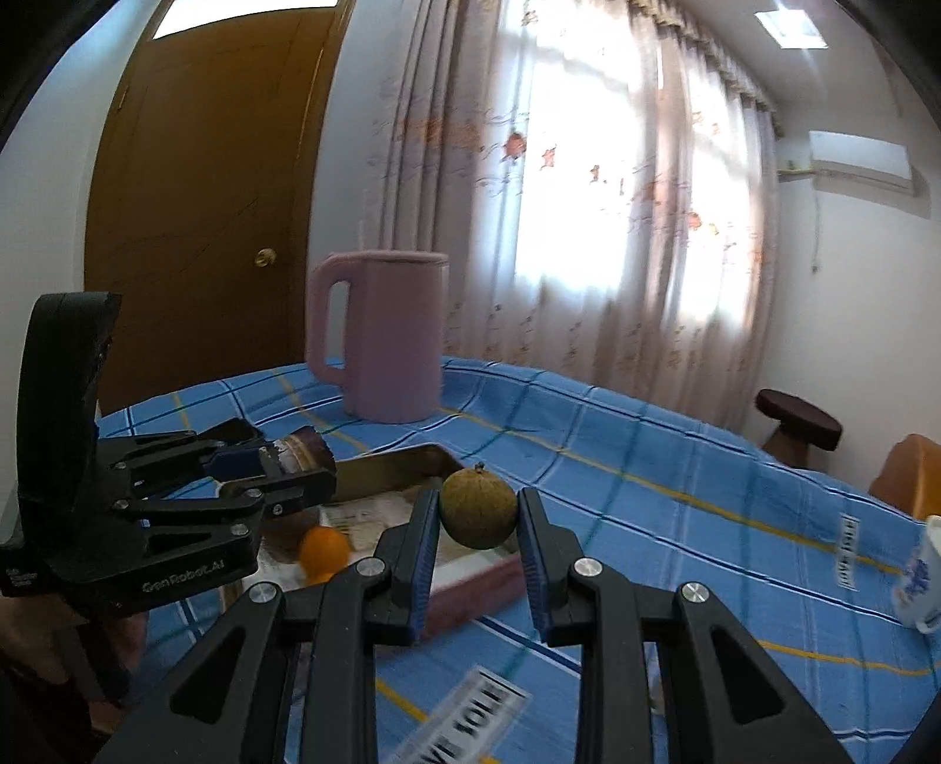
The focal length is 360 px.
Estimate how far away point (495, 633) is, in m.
0.192
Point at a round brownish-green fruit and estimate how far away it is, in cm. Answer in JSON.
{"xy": [478, 502], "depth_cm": 10.5}
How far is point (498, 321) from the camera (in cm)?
112.9
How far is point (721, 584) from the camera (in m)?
0.220
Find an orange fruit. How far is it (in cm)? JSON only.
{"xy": [324, 548], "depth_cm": 20.6}
